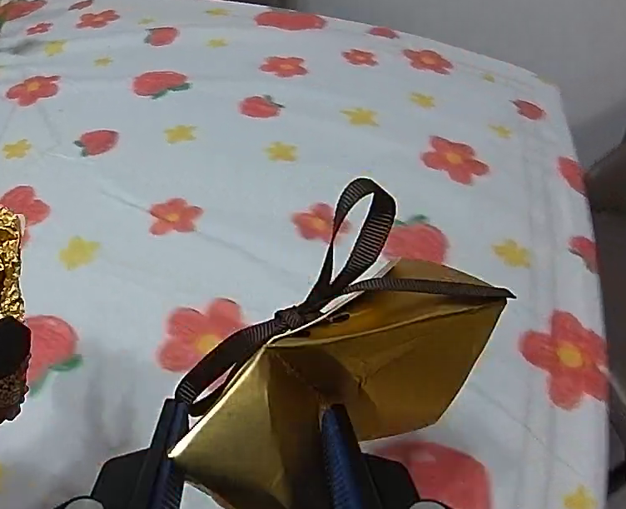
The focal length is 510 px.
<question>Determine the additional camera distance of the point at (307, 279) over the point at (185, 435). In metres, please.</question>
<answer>0.192</answer>
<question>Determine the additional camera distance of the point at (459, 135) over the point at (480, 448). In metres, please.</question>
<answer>0.175</answer>
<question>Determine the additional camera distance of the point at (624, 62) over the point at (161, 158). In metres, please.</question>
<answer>0.563</answer>
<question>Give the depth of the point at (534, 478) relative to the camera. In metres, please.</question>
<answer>0.227</answer>
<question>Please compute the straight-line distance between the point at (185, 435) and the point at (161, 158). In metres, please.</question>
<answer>0.287</answer>
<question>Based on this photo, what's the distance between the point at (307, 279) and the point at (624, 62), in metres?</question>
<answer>1.033</answer>
